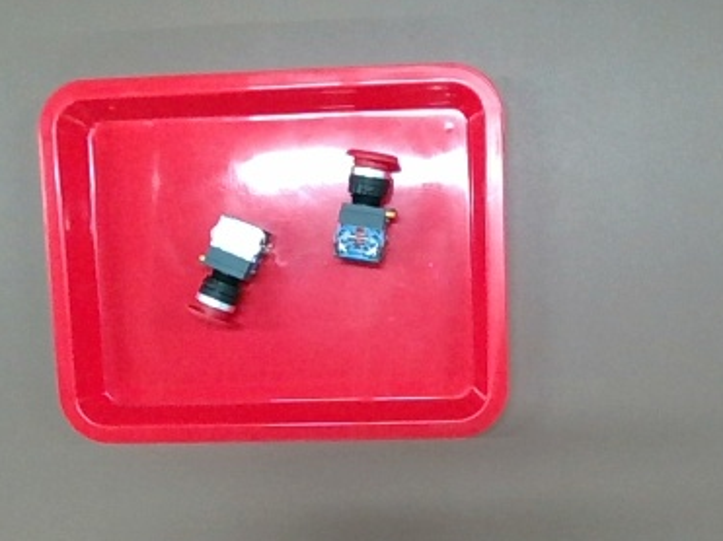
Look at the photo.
Would you mind estimating how wide the red tray is?
A. 0.685 m B. 1.421 m C. 0.331 m D. 2.946 m
=> C.
Looking at this photo, what's the depth of the red tray?
A. 0.577 m B. 1.114 m
=> A.
